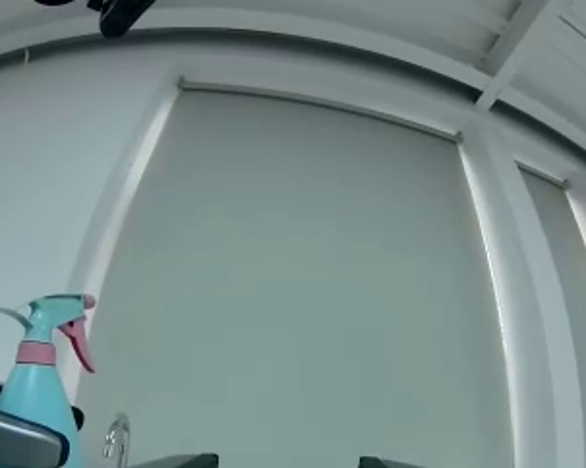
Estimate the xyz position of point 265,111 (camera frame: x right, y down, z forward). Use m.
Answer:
(-0.130, -0.612, 1.479)

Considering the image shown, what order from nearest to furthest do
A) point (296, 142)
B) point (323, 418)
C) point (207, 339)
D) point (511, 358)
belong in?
1. point (323, 418)
2. point (207, 339)
3. point (511, 358)
4. point (296, 142)

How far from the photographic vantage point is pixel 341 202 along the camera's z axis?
3.947ft

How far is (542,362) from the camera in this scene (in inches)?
30.88

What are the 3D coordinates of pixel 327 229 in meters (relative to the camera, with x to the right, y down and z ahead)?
(0.130, -0.020, 1.112)

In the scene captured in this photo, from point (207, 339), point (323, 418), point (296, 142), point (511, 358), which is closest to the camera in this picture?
point (323, 418)

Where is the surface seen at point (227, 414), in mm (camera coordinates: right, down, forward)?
(-188, 491, 688)

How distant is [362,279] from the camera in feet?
3.32

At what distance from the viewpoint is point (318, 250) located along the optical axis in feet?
3.45

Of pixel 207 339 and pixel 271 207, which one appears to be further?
pixel 271 207

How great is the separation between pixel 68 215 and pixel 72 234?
0.264 ft

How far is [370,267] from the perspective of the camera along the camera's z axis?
104.6cm

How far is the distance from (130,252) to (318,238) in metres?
0.66

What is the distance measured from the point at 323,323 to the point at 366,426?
0.35 m

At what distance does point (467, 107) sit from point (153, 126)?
1.61 meters

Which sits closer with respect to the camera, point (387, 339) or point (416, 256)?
point (387, 339)

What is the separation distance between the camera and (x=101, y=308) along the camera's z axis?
2.651 ft

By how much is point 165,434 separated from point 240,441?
8.51 inches

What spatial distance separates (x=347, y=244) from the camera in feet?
3.56

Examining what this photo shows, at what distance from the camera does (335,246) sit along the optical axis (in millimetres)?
1072

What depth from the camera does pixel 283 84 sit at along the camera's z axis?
152.3 cm

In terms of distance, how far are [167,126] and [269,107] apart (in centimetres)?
50.2

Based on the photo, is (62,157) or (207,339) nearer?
(207,339)
